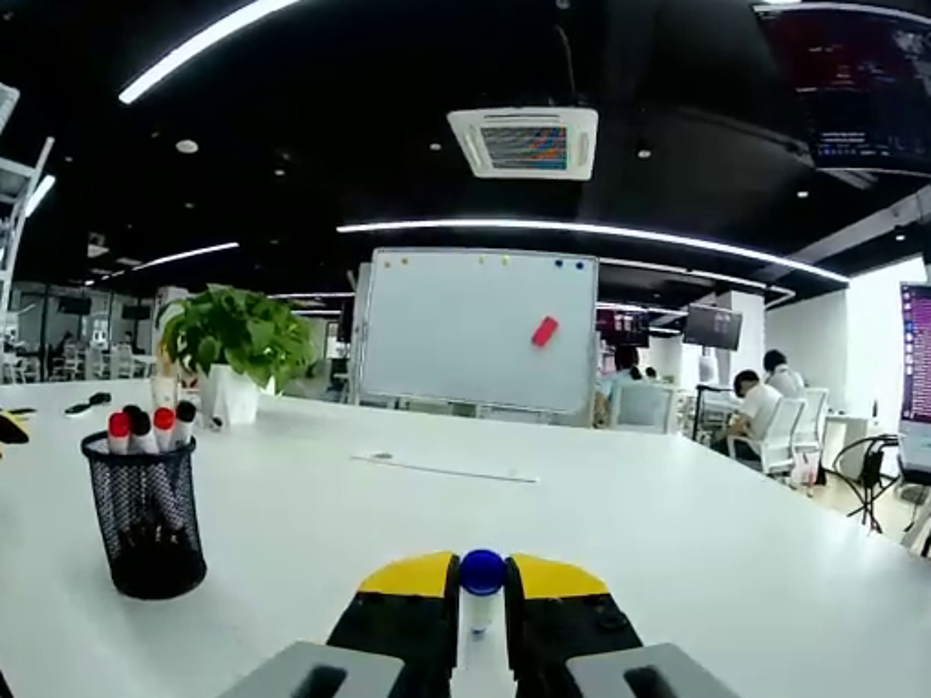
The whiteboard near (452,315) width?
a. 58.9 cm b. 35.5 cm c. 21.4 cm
a
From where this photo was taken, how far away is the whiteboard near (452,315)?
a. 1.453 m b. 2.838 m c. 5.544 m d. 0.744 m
a
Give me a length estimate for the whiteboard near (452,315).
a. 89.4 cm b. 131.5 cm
a
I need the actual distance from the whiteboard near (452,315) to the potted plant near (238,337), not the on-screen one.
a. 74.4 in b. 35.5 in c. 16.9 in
b
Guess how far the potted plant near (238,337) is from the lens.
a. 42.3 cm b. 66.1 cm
b
